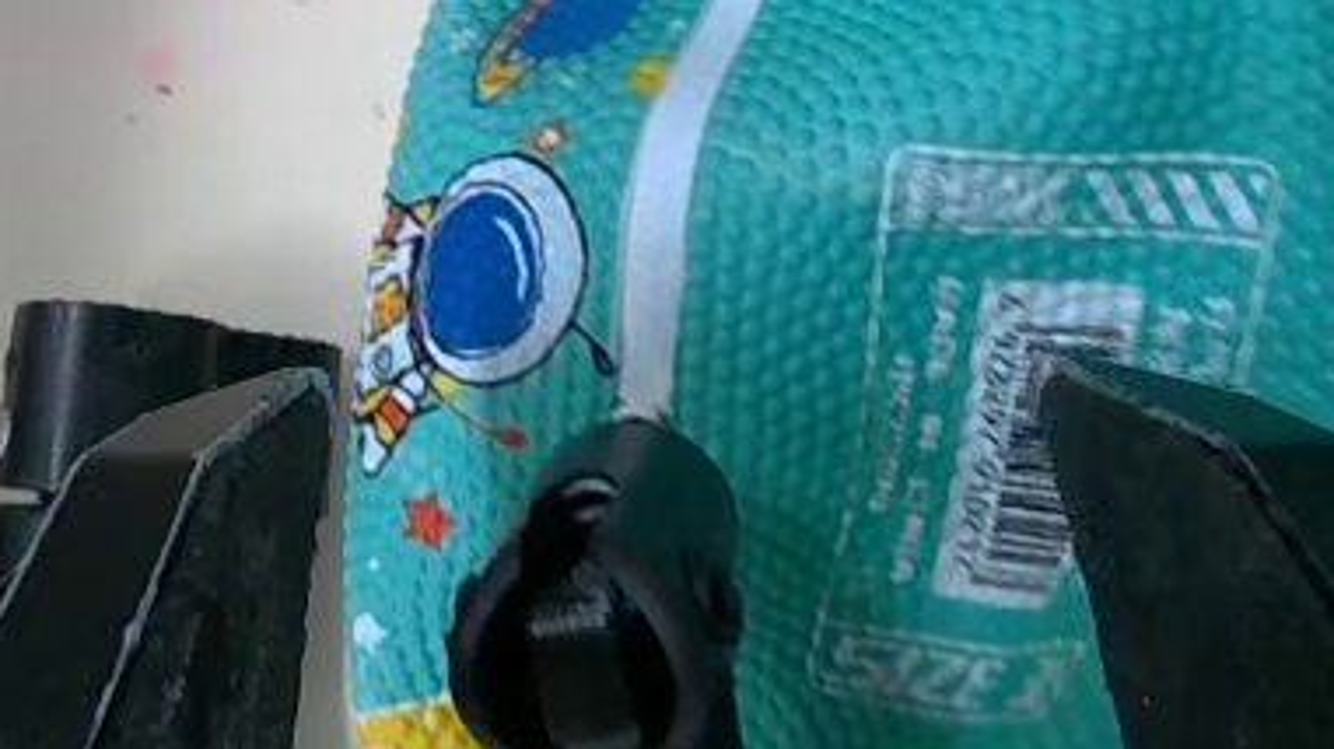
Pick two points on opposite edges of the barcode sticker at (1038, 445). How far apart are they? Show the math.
Real size ≈ 2.9 cm
Edges: (1011, 608), (1066, 280)
Apparent size = sqrt((1066 - 1011)^2 + (608 - 280)^2) = 333 px
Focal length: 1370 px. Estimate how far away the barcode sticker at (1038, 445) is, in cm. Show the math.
Depth = focal length * real size / apparent size = 1370 * 2.9 / 333 = 11.9 cm
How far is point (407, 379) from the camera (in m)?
0.14
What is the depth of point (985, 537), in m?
0.12
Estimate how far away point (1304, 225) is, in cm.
11.0
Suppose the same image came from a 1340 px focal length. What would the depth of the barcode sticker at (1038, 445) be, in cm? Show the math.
Depth = focal length * real size / apparent size = 1340 * 2.9 / 333 = 11.7 cm
